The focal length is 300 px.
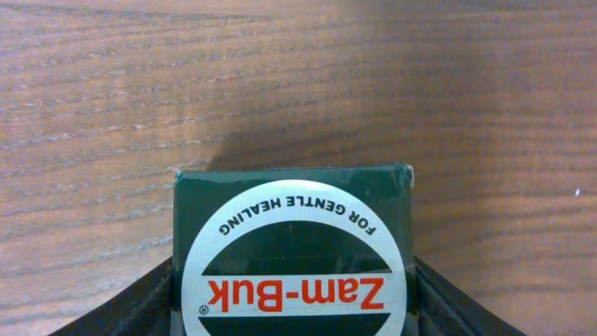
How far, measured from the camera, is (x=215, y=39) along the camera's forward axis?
4.24 inches

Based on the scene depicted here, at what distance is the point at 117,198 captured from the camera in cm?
10.3

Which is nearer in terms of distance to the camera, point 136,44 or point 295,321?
point 295,321

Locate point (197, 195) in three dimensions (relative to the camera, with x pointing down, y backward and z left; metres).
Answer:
(0.007, -0.074, 0.024)

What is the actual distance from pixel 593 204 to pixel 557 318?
0.040m

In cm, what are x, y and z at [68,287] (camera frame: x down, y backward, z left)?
(4.1, -10.0, 7.6)

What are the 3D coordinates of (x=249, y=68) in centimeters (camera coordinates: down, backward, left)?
(-3.5, -10.7, 1.6)

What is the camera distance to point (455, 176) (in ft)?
0.335

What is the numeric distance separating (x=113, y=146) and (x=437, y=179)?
112 millimetres

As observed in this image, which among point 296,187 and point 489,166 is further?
point 489,166

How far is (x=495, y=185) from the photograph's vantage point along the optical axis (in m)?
0.102

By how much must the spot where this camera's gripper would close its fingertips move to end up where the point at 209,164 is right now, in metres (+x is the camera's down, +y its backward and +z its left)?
(-0.036, -0.009, 0.029)

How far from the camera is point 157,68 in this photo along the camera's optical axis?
107mm

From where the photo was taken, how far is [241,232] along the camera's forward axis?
0.073m

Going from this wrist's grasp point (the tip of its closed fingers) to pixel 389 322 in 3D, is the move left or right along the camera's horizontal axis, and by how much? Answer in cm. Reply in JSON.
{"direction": "right", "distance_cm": 2.3}

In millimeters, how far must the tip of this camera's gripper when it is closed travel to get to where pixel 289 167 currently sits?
36

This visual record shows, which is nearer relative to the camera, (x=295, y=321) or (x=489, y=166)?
(x=295, y=321)

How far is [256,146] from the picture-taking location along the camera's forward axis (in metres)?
0.104

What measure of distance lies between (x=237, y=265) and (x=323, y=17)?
88 millimetres

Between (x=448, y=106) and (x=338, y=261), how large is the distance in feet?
0.226

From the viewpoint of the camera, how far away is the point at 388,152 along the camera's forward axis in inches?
4.06

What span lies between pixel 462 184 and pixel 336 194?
54 millimetres

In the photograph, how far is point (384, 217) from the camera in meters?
0.074

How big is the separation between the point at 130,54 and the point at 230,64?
1.44 inches
